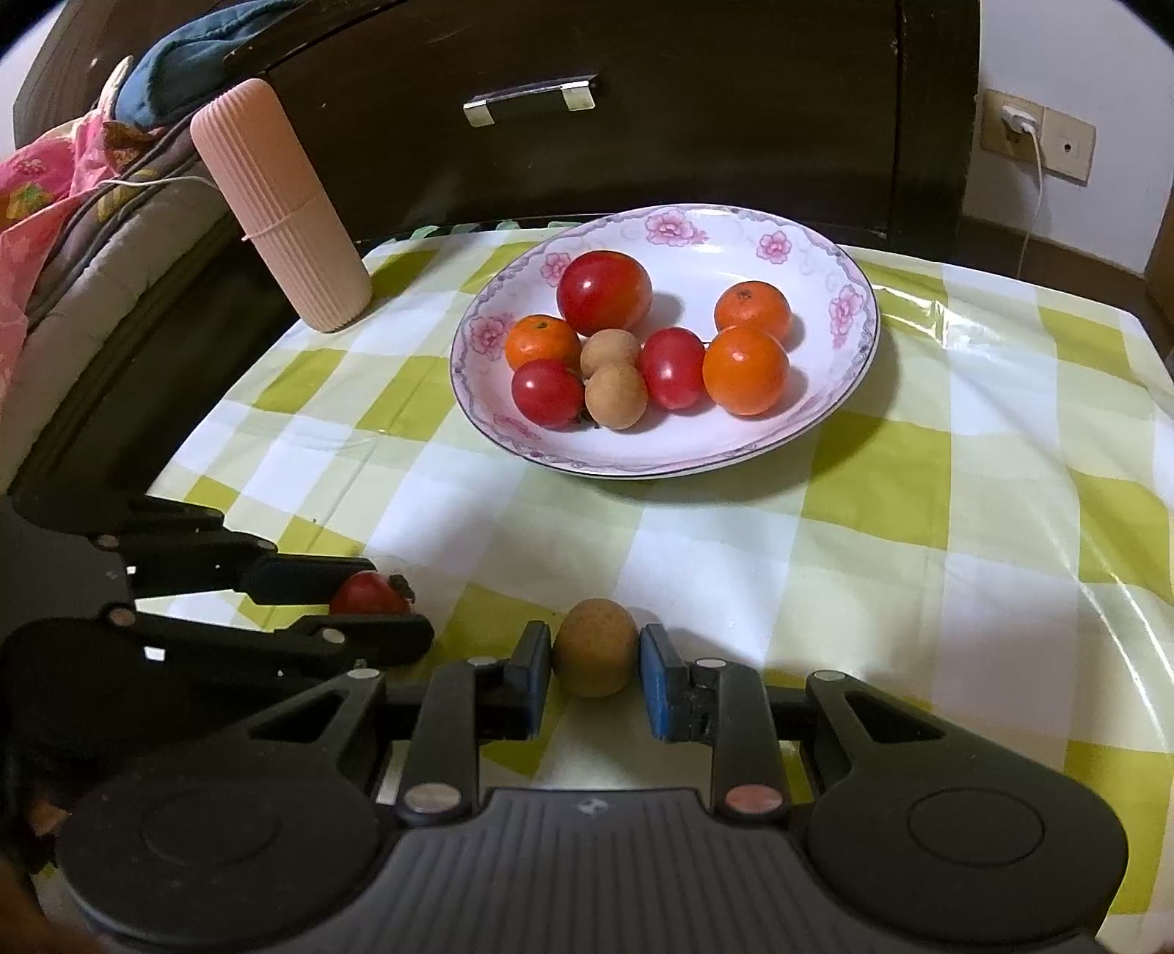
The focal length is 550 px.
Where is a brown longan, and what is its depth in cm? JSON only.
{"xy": [595, 646], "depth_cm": 13.8}
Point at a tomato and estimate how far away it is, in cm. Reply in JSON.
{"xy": [367, 593], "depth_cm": 18.0}
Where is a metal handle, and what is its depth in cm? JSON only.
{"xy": [529, 100], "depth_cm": 27.3}
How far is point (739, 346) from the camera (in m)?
0.185
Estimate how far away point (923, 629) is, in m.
0.150
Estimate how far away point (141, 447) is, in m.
0.330
